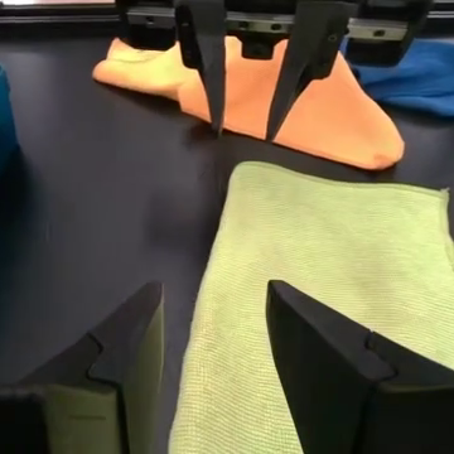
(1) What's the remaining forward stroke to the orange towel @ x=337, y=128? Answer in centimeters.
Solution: It's 25.8 cm.
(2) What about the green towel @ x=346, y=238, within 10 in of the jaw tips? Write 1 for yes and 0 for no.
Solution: 1
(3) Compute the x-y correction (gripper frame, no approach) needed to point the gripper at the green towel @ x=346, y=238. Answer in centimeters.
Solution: You'd move 10.2 cm to the right and 4.4 cm down.
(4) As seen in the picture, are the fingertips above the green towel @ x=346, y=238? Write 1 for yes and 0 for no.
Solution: 0.
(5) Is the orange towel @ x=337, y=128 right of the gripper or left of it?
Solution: Right for the orange towel @ x=337, y=128.
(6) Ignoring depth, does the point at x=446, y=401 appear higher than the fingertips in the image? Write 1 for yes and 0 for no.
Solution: 0.
